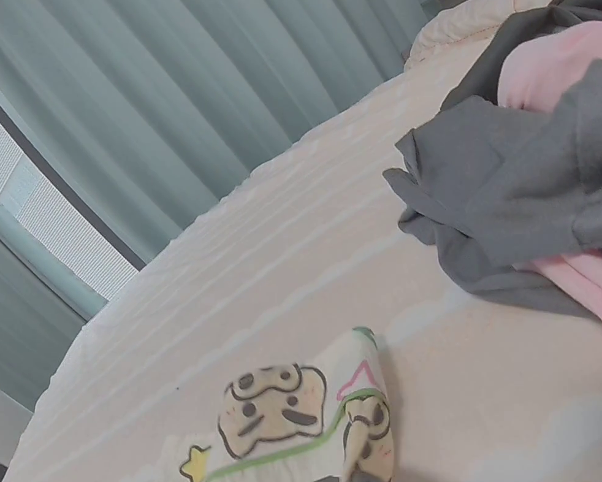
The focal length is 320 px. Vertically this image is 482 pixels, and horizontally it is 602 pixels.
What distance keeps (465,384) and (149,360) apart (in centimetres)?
33.2

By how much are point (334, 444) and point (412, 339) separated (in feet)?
0.186

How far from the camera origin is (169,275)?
0.597 m

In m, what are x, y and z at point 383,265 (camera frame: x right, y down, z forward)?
(0.048, 0.014, 0.181)

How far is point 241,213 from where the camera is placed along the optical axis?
0.585 meters

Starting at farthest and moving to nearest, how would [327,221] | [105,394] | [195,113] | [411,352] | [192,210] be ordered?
[192,210]
[195,113]
[105,394]
[327,221]
[411,352]

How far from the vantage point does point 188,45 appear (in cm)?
108.7

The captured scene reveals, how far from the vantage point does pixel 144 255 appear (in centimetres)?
143.2

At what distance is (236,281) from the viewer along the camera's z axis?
1.057ft

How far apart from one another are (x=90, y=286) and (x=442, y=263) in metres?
1.810

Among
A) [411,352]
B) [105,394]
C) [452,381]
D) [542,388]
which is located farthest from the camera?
[105,394]

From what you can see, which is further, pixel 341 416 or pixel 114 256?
pixel 114 256

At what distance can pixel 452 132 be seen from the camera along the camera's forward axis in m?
0.167

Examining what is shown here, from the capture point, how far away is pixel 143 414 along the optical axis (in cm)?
23.3

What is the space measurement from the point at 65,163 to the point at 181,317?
129.1 centimetres

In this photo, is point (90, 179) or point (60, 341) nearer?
point (90, 179)

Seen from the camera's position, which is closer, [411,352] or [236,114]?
[411,352]

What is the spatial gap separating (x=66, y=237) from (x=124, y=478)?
1.621 meters

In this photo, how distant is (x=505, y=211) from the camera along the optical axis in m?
0.098

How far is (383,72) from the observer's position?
120.1 cm

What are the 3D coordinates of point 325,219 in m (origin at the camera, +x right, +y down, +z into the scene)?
(0.022, -0.020, 0.297)

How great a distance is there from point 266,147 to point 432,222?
115.7 cm

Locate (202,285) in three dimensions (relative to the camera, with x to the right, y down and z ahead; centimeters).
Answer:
(-12.4, 5.3, 39.1)
